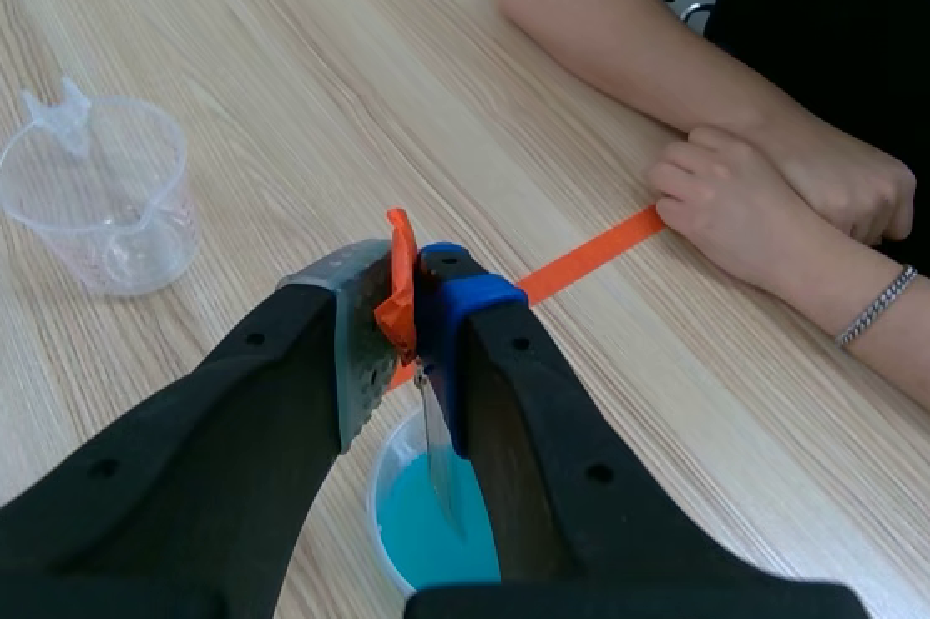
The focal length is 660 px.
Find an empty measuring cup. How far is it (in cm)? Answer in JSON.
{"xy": [96, 197], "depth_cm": 40.0}
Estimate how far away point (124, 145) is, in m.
0.38
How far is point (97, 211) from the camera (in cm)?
40.6
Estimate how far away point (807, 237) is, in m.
0.41
